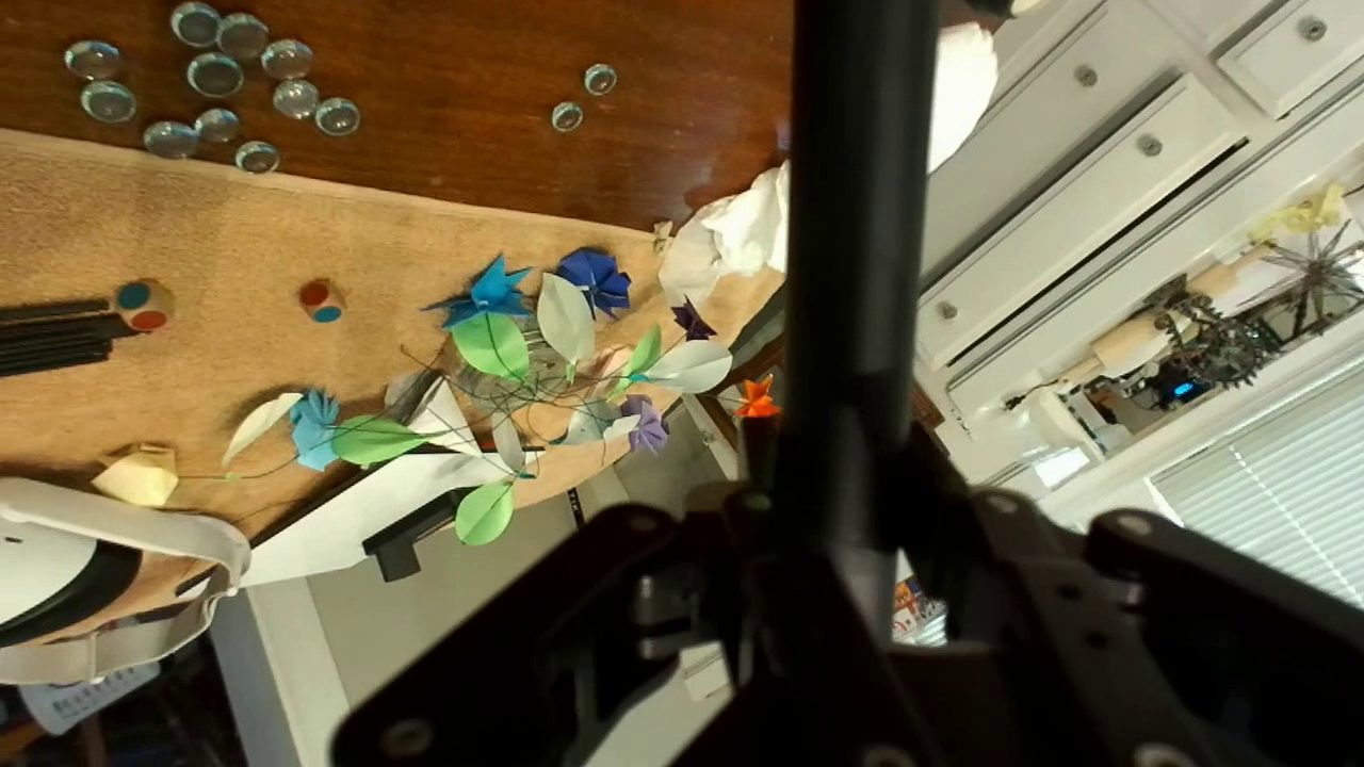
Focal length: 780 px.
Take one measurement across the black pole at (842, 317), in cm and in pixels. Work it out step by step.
Actual size ≈ 2.2 cm
Opposite edges: (787, 315), (913, 320)
Apparent size = √((913 - 787)² + (320 - 315)²) = 126 px
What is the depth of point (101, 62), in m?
0.31
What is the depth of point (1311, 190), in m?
1.34
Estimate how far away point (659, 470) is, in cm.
243.9
